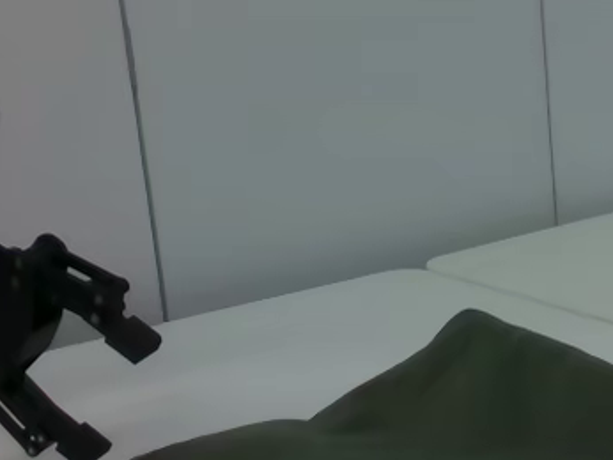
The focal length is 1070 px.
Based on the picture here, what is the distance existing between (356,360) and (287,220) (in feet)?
0.869

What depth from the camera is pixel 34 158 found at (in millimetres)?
852

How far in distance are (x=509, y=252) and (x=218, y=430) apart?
412 mm

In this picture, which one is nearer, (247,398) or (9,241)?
(247,398)

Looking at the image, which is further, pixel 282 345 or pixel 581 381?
pixel 282 345

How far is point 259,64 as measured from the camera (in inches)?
35.59

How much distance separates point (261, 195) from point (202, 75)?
116 millimetres

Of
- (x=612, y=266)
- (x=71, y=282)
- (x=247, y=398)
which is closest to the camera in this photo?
(x=71, y=282)

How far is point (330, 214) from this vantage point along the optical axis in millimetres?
953

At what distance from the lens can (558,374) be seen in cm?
61.5

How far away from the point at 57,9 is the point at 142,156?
133mm

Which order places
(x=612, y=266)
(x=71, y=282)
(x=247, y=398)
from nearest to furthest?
(x=71, y=282) < (x=247, y=398) < (x=612, y=266)

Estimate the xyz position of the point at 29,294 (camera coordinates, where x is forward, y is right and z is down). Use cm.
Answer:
(52.4, -13.1, 3.0)

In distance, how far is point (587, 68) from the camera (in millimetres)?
1022

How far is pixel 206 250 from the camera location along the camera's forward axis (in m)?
0.917

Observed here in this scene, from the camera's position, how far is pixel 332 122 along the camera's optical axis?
0.938 metres

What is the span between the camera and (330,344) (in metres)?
0.738

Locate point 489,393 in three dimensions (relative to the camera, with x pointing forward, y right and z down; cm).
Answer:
(57.8, 9.9, 8.8)

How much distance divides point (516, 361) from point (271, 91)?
0.385m

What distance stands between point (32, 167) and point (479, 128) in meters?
0.402

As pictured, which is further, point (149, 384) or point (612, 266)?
point (612, 266)

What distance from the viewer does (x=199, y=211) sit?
909 mm

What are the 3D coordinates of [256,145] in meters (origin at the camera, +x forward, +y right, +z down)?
(0.916, -0.043, -0.072)
